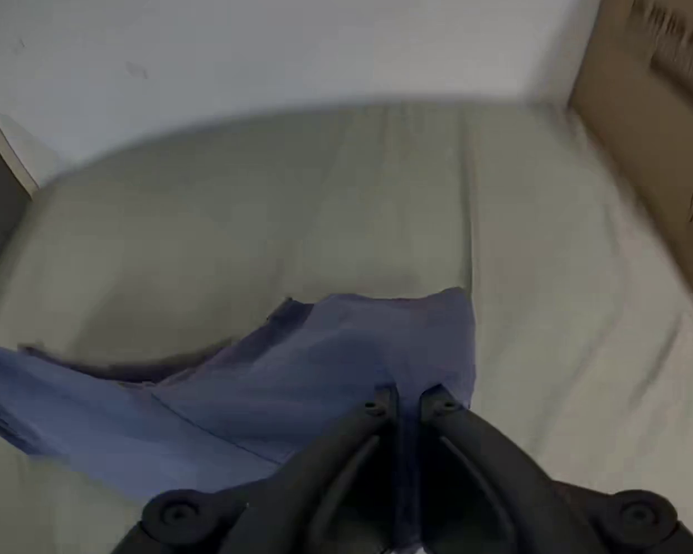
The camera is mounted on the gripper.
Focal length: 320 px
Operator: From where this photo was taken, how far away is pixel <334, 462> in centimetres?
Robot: About 7.1 centimetres
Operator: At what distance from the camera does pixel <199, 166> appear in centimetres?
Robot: About 46.4 centimetres
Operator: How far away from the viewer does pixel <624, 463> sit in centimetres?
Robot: About 17.8 centimetres
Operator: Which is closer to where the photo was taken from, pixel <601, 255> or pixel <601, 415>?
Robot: Pixel <601, 415>
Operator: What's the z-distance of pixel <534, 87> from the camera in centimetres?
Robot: About 50.1 centimetres
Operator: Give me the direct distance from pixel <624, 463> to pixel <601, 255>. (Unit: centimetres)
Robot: About 24.0 centimetres
